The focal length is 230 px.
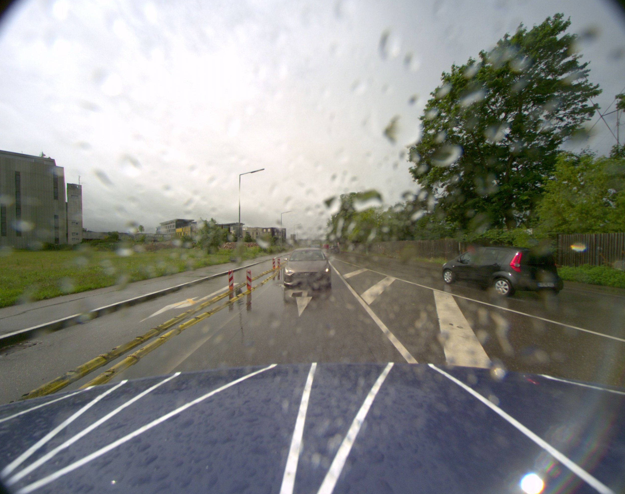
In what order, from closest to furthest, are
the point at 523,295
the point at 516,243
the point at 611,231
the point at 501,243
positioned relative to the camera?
the point at 523,295, the point at 611,231, the point at 516,243, the point at 501,243

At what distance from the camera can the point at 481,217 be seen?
943 inches

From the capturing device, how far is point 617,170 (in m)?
9.84

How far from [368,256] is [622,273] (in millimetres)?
23459

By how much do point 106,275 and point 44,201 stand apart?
83154 mm

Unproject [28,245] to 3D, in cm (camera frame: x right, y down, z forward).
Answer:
(-7457, -46, 6062)

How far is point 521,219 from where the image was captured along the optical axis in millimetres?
23907

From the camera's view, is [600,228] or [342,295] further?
[600,228]

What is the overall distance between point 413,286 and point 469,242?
32.0 feet

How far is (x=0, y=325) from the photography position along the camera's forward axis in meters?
4.80

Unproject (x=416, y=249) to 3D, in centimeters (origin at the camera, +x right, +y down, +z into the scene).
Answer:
(1070, 25, 2315)

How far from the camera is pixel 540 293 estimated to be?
579cm

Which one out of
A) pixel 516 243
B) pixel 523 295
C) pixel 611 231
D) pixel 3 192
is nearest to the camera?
pixel 523 295

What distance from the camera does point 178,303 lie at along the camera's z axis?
23.0ft

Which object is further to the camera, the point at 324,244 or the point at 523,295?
the point at 324,244

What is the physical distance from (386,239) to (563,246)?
2623cm

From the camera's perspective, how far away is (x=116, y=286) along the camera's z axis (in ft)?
28.4

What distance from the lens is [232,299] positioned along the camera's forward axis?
7.70 m

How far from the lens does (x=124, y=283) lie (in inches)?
354

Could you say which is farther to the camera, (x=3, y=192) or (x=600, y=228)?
(x=3, y=192)

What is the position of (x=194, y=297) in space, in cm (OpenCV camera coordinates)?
(-398, 172, 772)

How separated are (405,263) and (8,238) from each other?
306ft

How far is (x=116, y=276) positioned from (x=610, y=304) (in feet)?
57.6
